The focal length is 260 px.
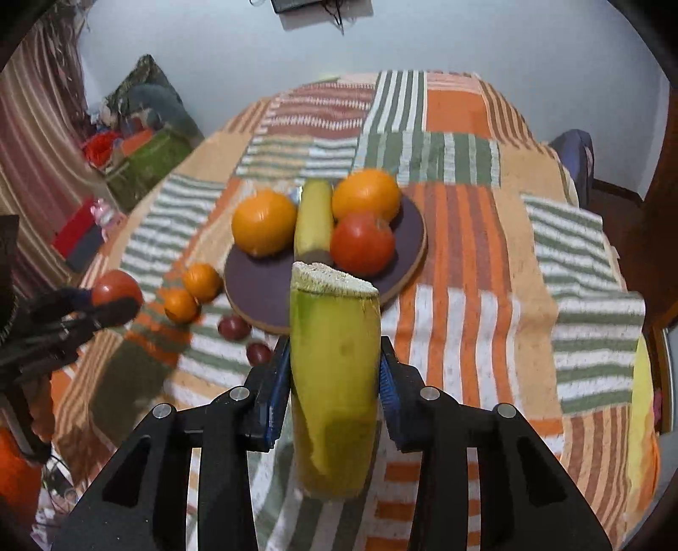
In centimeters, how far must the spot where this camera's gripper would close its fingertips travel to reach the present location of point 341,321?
4.9

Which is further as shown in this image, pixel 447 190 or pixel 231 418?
pixel 447 190

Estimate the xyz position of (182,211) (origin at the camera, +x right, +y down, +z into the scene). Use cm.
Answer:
(-23.4, -10.9, 35.3)

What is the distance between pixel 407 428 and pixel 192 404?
0.174 metres

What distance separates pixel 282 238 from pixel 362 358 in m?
0.170

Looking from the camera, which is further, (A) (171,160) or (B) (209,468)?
(A) (171,160)

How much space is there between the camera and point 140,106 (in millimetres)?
935

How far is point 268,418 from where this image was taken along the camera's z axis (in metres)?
0.069

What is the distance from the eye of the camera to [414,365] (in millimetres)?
159

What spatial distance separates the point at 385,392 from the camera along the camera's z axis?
0.087 meters

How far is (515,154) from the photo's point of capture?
287 mm

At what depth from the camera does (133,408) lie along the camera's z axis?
0.167m

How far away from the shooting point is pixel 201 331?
219 millimetres

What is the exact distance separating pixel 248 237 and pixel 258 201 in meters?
0.036

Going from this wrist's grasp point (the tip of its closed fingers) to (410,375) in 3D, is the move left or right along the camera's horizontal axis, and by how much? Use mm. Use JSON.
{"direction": "right", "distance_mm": 28}

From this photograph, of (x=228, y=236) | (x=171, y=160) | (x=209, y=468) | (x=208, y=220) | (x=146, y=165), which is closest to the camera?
(x=209, y=468)

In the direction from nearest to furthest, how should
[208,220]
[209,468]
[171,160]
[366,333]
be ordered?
[209,468] < [366,333] < [208,220] < [171,160]

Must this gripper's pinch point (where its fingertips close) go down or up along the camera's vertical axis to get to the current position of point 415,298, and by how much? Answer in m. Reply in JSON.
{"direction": "up", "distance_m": 0.024}

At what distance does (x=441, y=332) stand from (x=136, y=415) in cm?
26.3

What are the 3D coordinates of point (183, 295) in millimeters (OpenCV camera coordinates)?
(-143, 14, 224)

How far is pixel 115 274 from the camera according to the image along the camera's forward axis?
0.146 meters

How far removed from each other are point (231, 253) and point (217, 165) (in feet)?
0.807

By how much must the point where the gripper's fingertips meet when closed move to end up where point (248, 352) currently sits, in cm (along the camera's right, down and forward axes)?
(-6.2, 1.6, 5.2)

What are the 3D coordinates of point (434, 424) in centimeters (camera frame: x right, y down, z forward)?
(2.9, 4.1, 6.3)

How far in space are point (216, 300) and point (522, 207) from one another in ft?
1.070

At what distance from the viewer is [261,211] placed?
0.739 ft

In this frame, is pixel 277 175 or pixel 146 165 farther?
pixel 146 165
